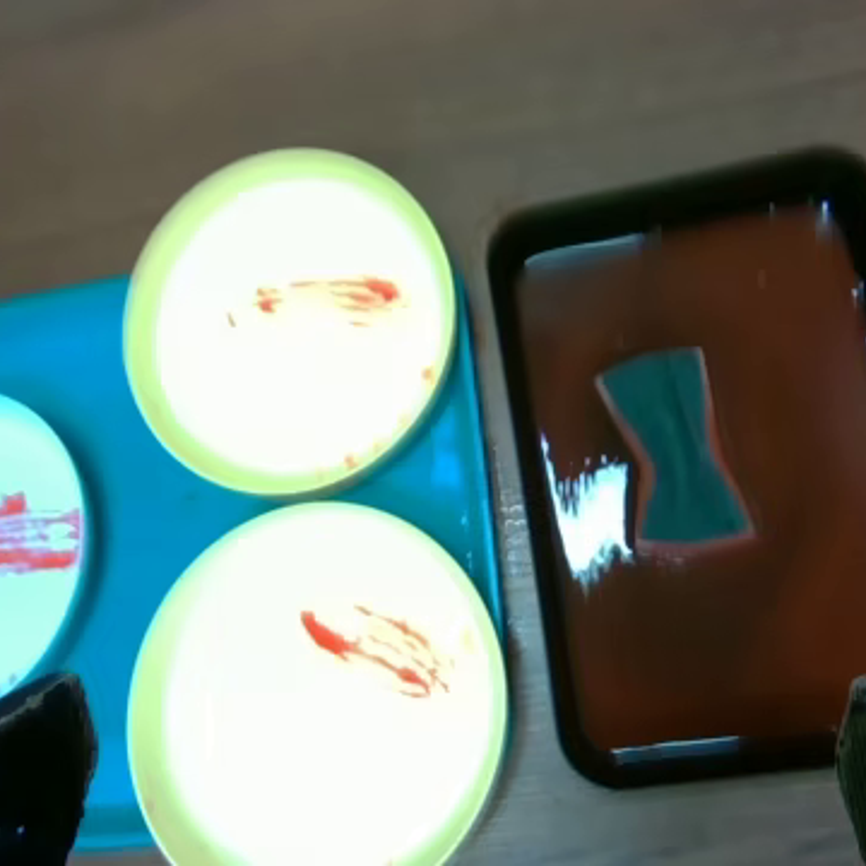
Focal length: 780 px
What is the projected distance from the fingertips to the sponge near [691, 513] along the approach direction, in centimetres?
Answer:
around 24.7 centimetres
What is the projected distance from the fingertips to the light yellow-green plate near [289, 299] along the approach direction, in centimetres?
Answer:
around 35.0 centimetres
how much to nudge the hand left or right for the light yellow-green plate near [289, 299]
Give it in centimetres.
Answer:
9.8 centimetres to the left
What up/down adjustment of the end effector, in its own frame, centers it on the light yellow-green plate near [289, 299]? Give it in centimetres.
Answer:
4.2 centimetres down
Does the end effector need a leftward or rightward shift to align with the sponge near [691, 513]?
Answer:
right
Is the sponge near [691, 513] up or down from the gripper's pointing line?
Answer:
down
